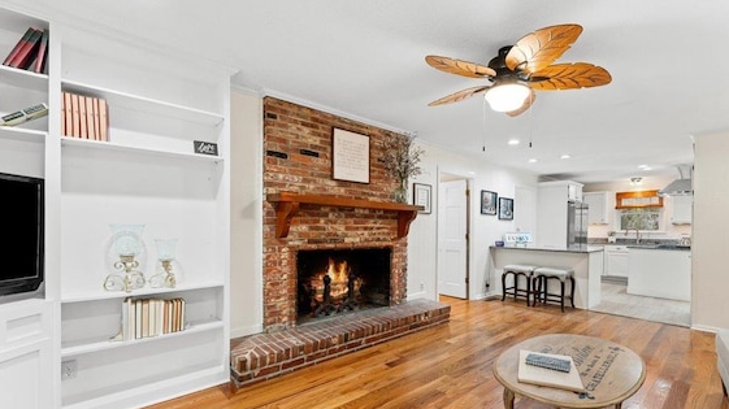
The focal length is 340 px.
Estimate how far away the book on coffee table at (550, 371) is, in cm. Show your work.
Edge pixels: (517, 368), (581, 379)
Physical span: about 34.7 cm
Apparent span = sqrt((581 - 517)^2 + (379 - 368)^2) = 65 px
Distance = focal length * physical span / apparent span = 340 * 34.7 / 65 = 181.5 cm
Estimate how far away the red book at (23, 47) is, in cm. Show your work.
Edge pixels: (37, 29), (10, 66)
Physical span: about 27.0 cm
Apparent span = sqrt((37 - 10)^2 + (66 - 29)^2) = 46 px
Distance = focal length * physical span / apparent span = 340 * 27.0 / 46 = 199.6 cm
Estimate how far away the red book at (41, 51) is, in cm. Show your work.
Edge pixels: (46, 29), (39, 73)
Physical span: about 26.7 cm
Apparent span = sqrt((46 - 39)^2 + (73 - 29)^2) = 45 px
Distance = focal length * physical span / apparent span = 340 * 26.7 / 45 = 201.7 cm
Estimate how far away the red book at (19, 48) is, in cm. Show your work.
Edge pixels: (32, 27), (5, 65)
Physical span: about 27.1 cm
Apparent span = sqrt((32 - 5)^2 + (65 - 27)^2) = 47 px
Distance = focal length * physical span / apparent span = 340 * 27.1 / 47 = 196.0 cm
